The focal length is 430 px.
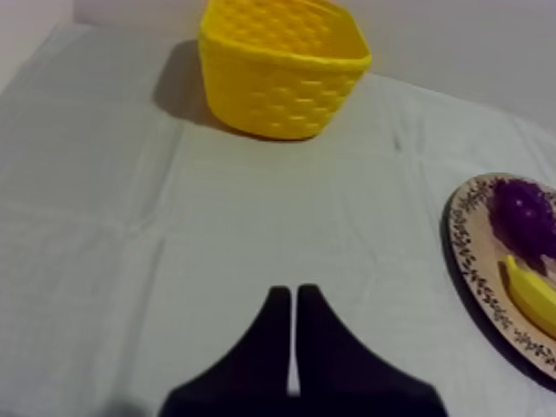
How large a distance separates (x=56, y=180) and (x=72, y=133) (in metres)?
0.08

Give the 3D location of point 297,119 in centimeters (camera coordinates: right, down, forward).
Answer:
(2.2, -9.8, 46.4)

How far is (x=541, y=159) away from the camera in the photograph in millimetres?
616

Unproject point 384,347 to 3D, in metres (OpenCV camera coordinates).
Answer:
(0.085, 0.111, 0.322)

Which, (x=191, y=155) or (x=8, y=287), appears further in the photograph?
(x=191, y=155)

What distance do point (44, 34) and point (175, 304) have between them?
1.692 feet

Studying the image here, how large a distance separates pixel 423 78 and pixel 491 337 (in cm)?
47.6

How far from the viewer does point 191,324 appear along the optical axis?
12.07 inches

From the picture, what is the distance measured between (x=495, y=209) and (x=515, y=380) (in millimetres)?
220

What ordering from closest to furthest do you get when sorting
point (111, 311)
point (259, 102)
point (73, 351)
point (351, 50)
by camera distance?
point (73, 351), point (111, 311), point (259, 102), point (351, 50)

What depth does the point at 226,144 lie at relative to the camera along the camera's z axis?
46.7 centimetres

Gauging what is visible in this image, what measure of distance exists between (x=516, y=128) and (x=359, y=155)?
0.38 meters

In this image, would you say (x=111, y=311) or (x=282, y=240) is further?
(x=282, y=240)

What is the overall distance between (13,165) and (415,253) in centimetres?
41.6

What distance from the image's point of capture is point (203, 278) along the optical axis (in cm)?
33.7

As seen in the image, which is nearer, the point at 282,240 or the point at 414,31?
the point at 282,240

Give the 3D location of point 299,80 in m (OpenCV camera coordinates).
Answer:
(0.021, -0.129, 0.419)

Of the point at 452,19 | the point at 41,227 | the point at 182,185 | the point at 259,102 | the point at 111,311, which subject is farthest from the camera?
the point at 452,19

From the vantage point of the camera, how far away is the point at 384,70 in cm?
67.1

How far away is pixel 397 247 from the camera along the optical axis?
40.5 centimetres

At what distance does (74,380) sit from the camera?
25.3 cm

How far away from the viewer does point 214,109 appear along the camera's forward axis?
0.48 metres

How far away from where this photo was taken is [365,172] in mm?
479
